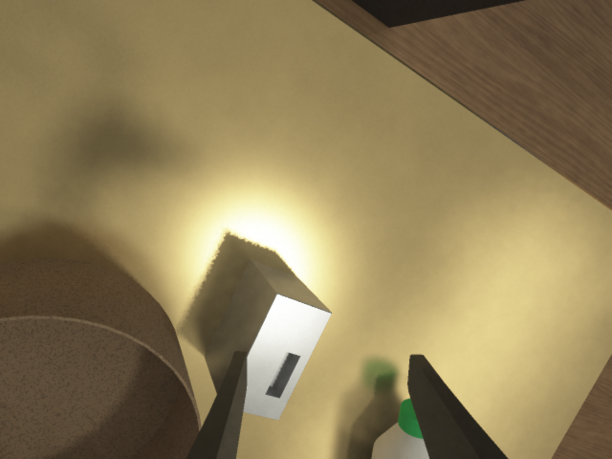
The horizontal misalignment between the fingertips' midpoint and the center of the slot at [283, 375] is 8.6 centimetres.
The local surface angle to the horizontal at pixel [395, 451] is 77°.
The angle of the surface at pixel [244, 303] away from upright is 0°.
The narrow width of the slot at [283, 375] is 1.0 centimetres.
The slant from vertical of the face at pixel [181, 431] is 1°.
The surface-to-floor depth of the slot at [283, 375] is 0.8 centimetres.
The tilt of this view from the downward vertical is 26°.
